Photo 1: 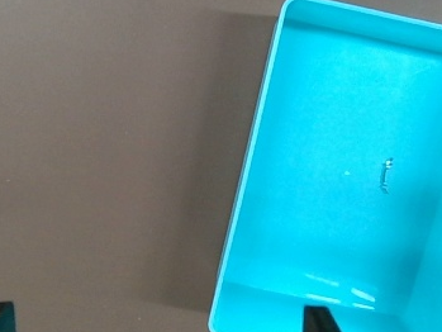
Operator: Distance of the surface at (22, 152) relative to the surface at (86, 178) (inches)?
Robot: 3.0
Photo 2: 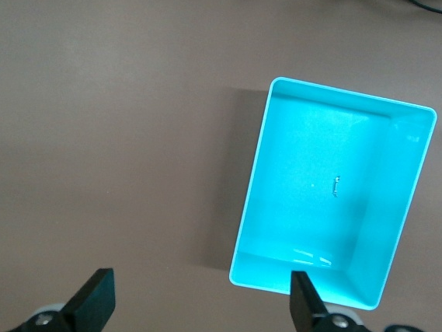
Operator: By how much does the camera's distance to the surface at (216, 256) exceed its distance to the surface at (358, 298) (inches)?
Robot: 3.0
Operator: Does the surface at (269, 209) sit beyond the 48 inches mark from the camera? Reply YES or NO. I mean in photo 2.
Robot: NO
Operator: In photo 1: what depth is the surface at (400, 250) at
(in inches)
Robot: 22.3
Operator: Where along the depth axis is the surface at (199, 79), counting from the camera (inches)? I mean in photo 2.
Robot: 20.6
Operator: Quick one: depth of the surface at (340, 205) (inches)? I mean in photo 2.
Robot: 21.6
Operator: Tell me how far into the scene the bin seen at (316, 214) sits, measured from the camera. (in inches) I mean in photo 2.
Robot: 21.7
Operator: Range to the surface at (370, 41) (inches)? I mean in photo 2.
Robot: 19.9
